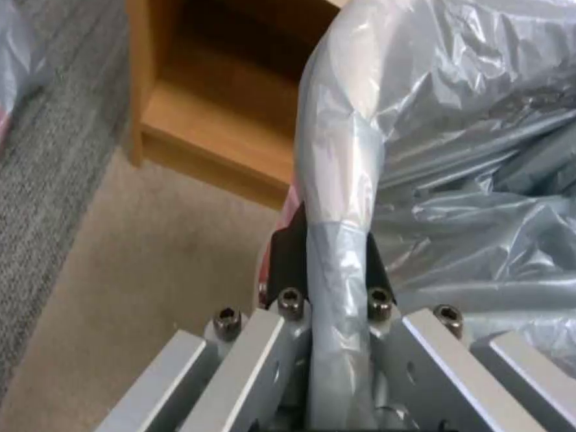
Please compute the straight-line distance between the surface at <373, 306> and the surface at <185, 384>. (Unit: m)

approx. 0.06 metres

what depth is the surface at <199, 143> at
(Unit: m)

approx. 0.44 metres

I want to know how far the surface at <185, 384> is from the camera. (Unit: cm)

approx. 8 centimetres

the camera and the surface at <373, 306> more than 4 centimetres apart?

yes

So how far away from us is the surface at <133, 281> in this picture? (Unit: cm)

approx. 40 centimetres

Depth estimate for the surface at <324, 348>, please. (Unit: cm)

approx. 9 centimetres

